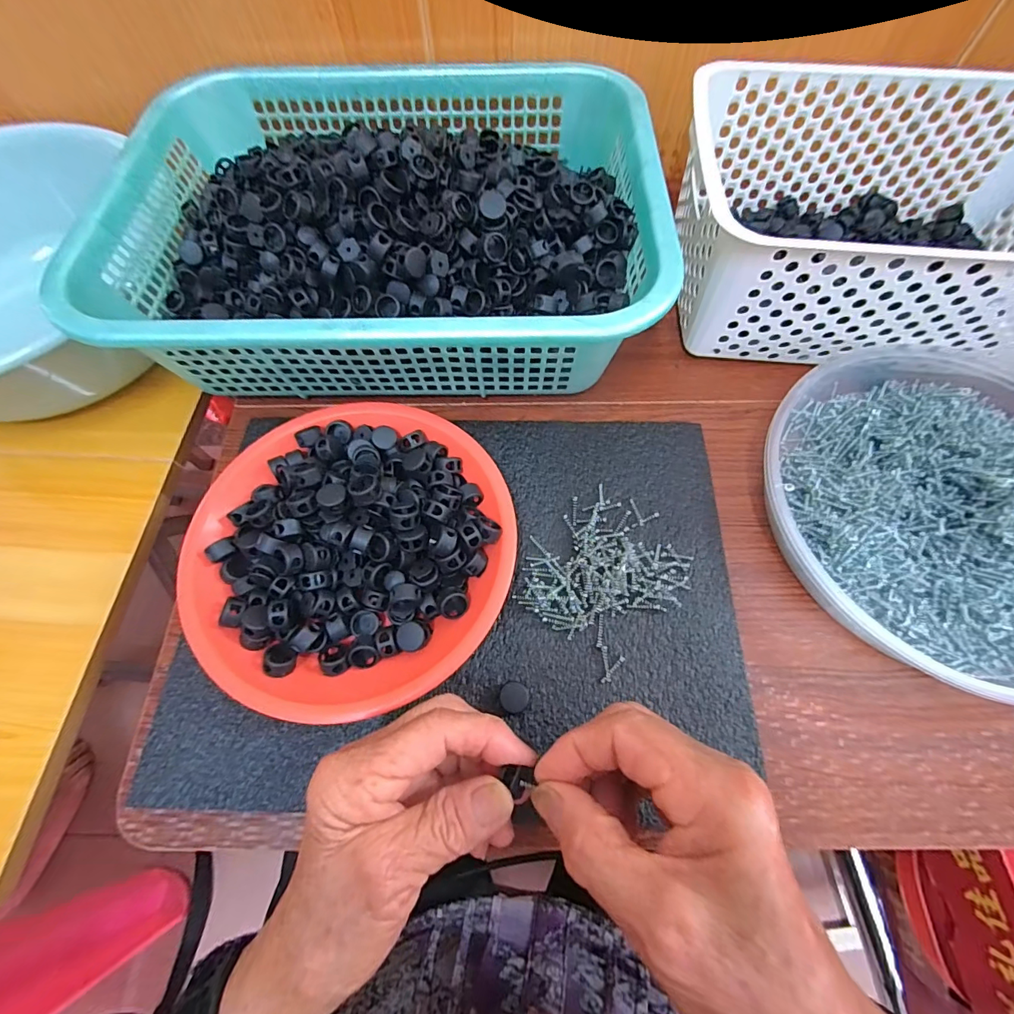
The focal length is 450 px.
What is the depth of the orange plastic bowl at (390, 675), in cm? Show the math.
Endpoints: (178, 562), (516, 562)
Physical span: about 20.5 cm
Apparent span = 516 - 178 = 338 px
Distance from the camera = focal length * physical span / apparent span = 450 * 20.5 / 338 = 27.3 cm
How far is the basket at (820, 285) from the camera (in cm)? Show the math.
Endpoints: (675, 213), (1013, 213)
Physical span: about 25.4 cm
Apparent span = 1013 - 675 = 338 px
Distance from the camera = focal length * physical span / apparent span = 450 * 25.4 / 338 = 33.8 cm
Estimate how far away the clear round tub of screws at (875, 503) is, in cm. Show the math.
Endpoints: (947, 349), (947, 685)
Physical span: about 21.9 cm
Apparent span = 685 - 349 = 336 px
Distance from the camera = focal length * physical span / apparent span = 450 * 21.9 / 336 = 29.3 cm
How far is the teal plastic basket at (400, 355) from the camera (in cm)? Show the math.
Endpoints: (44, 275), (683, 275)
Physical span: about 49.5 cm
Apparent span = 683 - 44 = 639 px
Distance from the camera = focal length * physical span / apparent span = 450 * 49.5 / 639 = 34.9 cm
